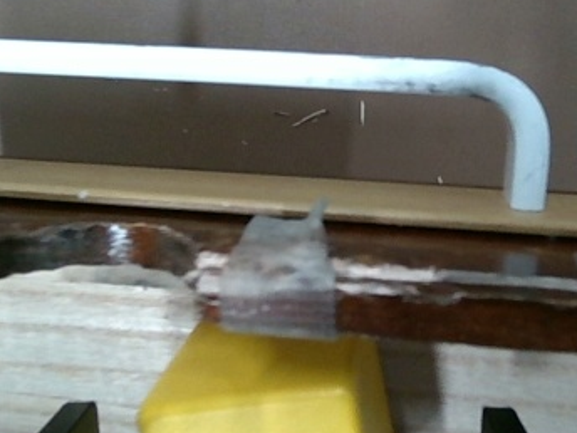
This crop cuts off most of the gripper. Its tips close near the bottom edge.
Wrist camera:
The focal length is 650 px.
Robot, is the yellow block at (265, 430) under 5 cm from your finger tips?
yes
